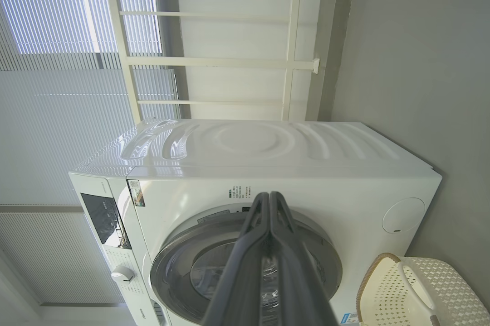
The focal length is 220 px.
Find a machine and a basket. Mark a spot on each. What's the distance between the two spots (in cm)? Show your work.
Machine: at (290, 149), depth ~ 54.0 cm
Basket: at (444, 294), depth ~ 38.2 cm
Offset across the image ~ 37.1 cm
Depth offset = 54.0 - 38.2 = 15.8 cm
Straight-line distance = sqrt(offset across the image**2 + depth offset**2) = sqrt(37.1**2 + 15.8**2) = 40.3 cm
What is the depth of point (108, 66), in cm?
104.7
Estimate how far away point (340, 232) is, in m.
0.52
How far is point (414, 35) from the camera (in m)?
0.57
